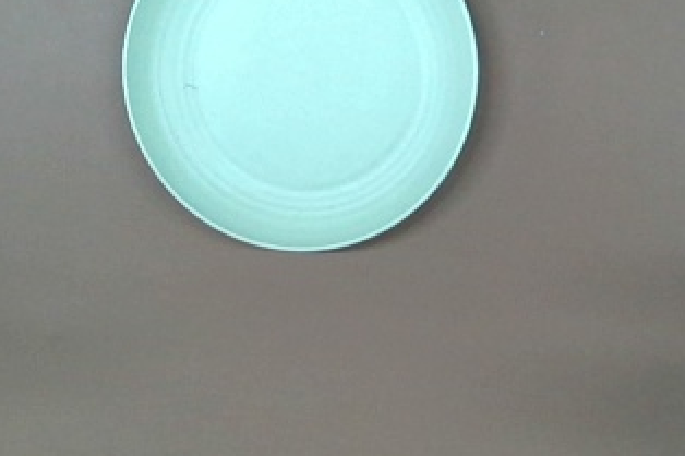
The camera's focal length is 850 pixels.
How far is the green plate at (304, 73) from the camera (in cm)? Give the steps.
Actual size ~ 22.7 cm
Edge pixels: (123, 70), (478, 70)
Size in the image = 478 - 123 = 355 px
Depth = focal length * actual size / size in the image = 850 * 22.7 / 355 = 54.4 cm
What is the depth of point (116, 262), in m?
0.58
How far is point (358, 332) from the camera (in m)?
0.57
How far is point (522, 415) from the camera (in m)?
0.56
